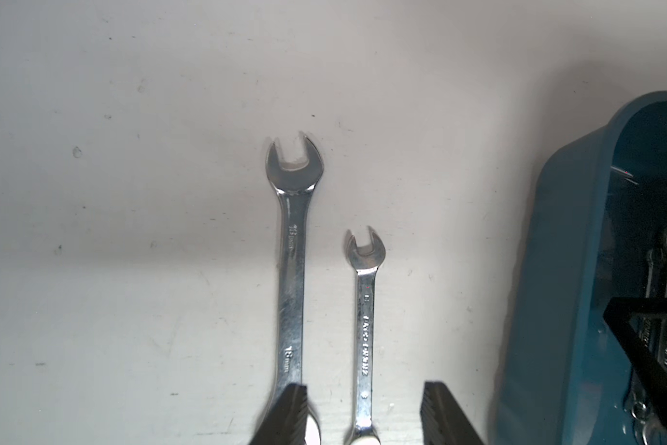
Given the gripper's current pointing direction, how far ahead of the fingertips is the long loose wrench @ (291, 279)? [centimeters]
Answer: 8.8
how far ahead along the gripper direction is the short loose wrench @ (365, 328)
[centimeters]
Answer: 8.0
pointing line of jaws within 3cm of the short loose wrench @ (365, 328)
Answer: nope
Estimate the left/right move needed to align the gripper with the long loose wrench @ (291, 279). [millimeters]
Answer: left 44
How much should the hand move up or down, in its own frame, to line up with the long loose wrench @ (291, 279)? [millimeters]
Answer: down 28
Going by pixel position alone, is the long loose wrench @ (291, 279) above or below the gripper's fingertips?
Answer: above
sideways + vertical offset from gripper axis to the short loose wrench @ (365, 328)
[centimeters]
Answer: left 0.1 and down 5.6
